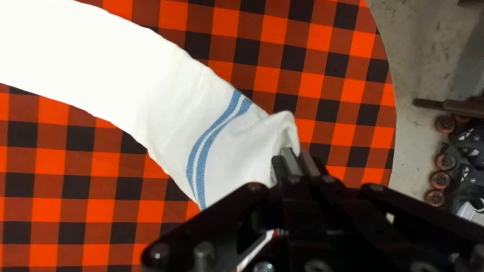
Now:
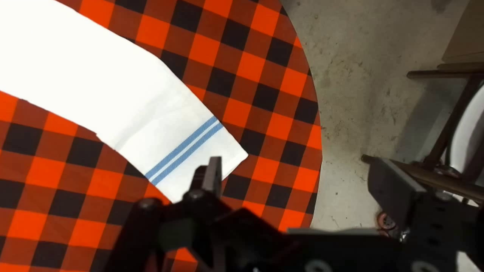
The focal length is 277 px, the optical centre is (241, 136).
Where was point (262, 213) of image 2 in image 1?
[344, 175]
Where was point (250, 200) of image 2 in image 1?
[332, 164]
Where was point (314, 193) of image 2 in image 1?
[391, 149]
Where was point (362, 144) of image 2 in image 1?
[413, 88]
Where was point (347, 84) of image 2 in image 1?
[391, 26]
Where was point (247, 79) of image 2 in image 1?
[317, 50]
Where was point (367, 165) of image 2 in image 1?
[420, 109]
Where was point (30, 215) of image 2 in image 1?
[152, 203]
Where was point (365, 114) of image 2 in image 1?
[414, 55]
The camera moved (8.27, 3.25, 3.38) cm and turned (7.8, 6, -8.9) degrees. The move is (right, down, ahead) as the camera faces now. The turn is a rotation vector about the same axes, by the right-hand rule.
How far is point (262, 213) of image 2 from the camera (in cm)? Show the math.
Same point in image 1: (344, 175)
Lens distortion: small
Without the rotation = (344, 175) rotated by (-7.8, -6, 8.9) degrees = (305, 226)
Shift in x = 305 − 262 = 43 px
Pixels from centre = 305 − 241 = 64 px
Depth = (focal length × move right − pixels from centre × move ahead) ÷ shift = (277 × 8.27 − 64 × 3.38) ÷ 43 = (2290.79 − 216.32) ÷ 43 = 2074.47 ÷ 43 = 48.2 cm
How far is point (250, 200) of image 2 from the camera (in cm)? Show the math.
Same point in image 1: (332, 164)
Lens distortion: small
Without the rotation = (332, 164) rotated by (-7.8, -6, 8.9) degrees = (295, 213)
Shift in x = 295 − 250 = 45 px
Pixels from centre = 295 − 241 = 54 px
Depth = (focal length × move right − pixels from centre × move ahead) ÷ shift = (277 × 8.27 − 54 × 3.38) ÷ 45 = (2290.79 − 182.52) ÷ 45 = 2108.27 ÷ 45 = 46.9 cm
